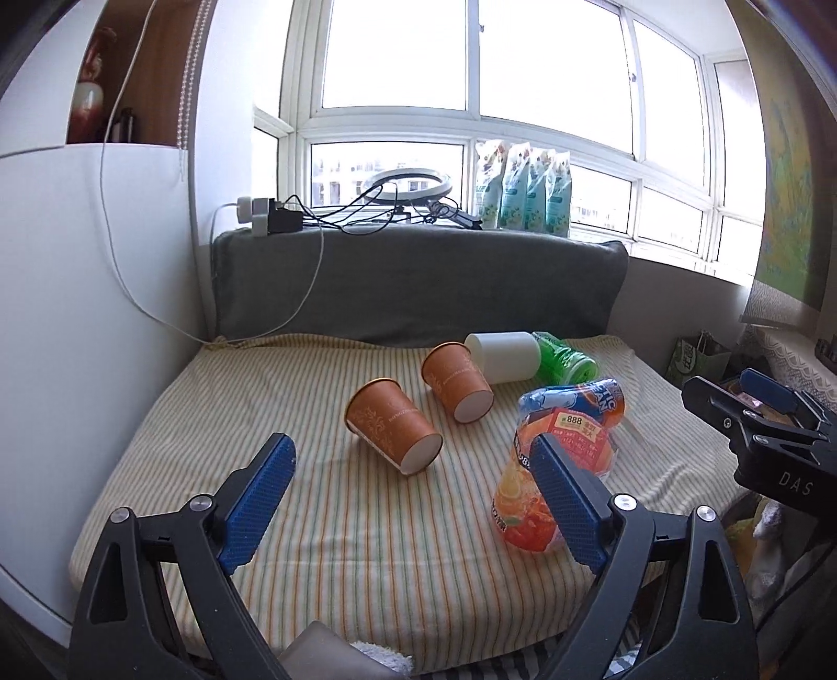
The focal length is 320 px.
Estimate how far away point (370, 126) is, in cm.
104.4
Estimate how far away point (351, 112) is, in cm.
101.7
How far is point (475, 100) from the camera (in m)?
1.024
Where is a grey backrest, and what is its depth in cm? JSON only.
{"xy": [419, 288], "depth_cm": 56.4}
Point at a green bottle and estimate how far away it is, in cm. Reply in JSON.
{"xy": [565, 361], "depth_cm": 40.1}
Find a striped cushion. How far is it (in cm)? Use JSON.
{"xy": [335, 544], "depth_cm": 21.9}
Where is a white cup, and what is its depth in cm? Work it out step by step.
Location: (505, 356)
Opposite edges: (502, 332), (503, 383)
Apparent size = sqrt((503 - 502)^2 + (383 - 332)^2) = 51 px
Actual size ≈ 7.0 cm
Depth = focal length * actual size / apparent size = 320 * 7.0 / 51 = 43.9 cm
